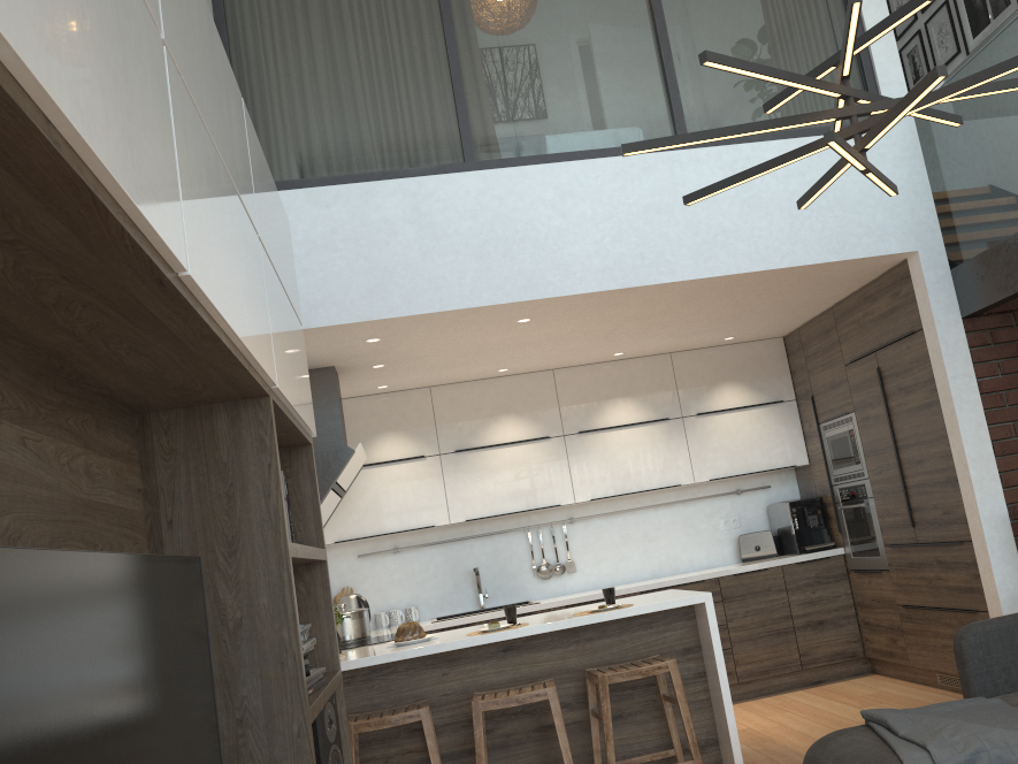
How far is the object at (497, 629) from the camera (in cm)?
488.7
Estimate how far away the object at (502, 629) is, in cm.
492.4
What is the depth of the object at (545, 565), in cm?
718.0
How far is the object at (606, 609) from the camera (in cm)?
499.2
